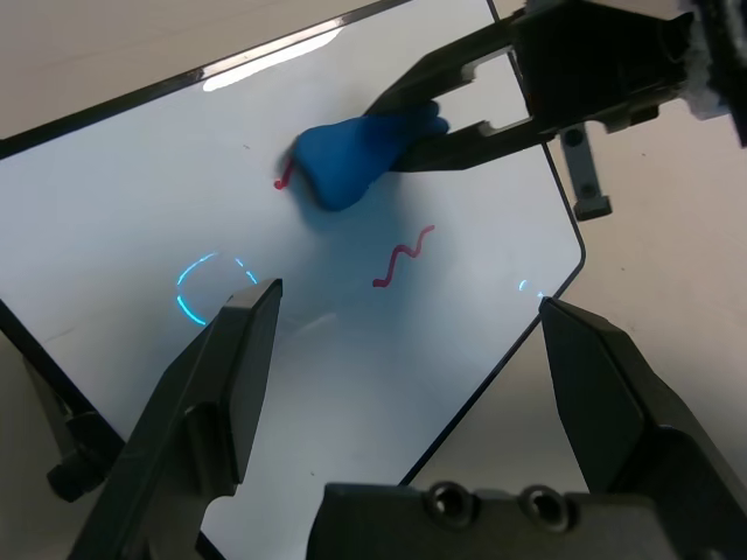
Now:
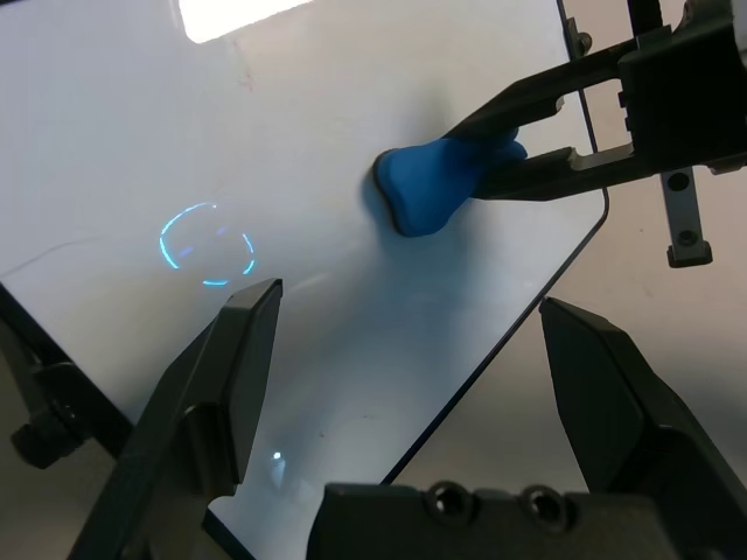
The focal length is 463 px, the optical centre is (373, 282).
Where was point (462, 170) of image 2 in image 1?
moved
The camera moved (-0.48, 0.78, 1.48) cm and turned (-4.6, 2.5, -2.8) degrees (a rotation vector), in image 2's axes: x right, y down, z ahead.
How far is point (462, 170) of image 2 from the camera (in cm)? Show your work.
Match in image 1: it moved, so can't triangulate
Depth ≈ 19.9 cm
